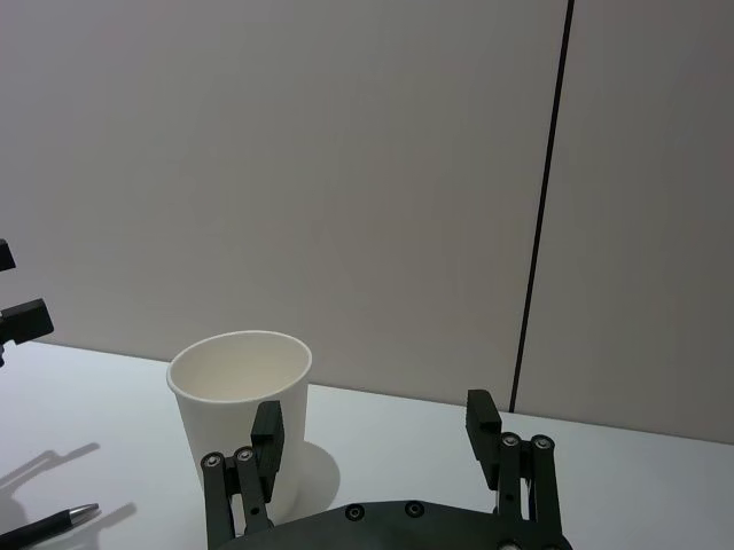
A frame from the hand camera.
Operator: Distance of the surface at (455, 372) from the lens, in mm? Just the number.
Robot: 425
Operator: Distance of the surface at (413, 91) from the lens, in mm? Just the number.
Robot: 349
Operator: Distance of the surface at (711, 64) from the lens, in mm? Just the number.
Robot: 295
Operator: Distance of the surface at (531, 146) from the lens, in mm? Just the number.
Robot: 341
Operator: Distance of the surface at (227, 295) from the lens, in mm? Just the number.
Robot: 460
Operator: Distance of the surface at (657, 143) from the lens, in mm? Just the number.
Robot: 319
